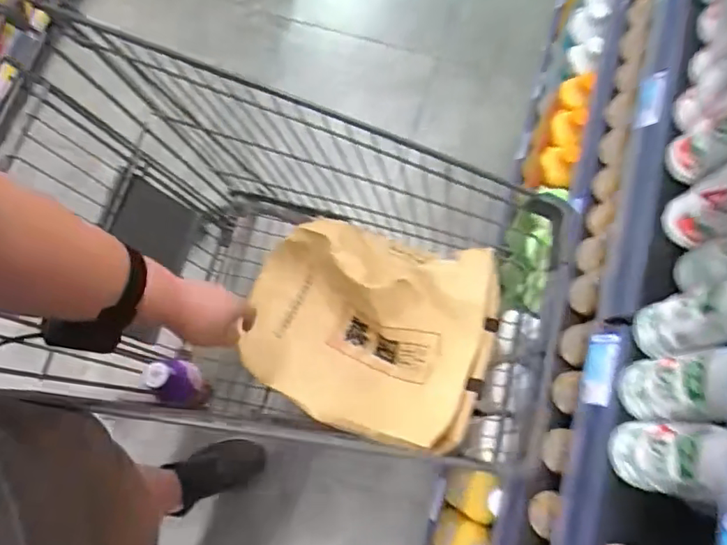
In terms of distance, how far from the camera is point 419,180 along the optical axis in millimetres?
730

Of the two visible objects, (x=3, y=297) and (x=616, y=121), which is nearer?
(x=3, y=297)

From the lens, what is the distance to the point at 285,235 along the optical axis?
0.960m

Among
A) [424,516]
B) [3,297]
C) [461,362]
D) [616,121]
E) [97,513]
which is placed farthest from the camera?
[424,516]

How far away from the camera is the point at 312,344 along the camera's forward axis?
0.873 metres

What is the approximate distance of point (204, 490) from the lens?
125.7cm

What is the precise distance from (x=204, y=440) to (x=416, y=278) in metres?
0.738

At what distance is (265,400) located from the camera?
89.4cm

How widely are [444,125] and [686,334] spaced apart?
47.48 inches

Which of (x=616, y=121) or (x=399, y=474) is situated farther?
(x=399, y=474)

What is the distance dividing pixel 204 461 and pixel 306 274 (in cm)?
62.5

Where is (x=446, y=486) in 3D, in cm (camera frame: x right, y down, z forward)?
(17.4, 45.2, 114.0)

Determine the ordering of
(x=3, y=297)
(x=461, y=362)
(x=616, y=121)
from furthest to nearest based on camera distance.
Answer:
(x=616, y=121) → (x=461, y=362) → (x=3, y=297)

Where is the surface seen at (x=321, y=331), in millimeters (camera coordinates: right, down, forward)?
(-69, 96, 881)

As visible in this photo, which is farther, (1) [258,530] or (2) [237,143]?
(1) [258,530]

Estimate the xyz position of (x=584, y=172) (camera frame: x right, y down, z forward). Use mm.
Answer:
(389, -176, 952)

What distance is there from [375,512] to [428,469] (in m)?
0.163

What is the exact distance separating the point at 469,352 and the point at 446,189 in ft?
0.779

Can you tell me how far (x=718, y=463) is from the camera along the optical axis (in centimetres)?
42.3

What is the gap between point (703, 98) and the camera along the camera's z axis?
2.015 ft

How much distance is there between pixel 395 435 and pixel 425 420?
0.150 ft

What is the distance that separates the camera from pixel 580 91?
1031mm

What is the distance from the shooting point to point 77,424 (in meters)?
0.532
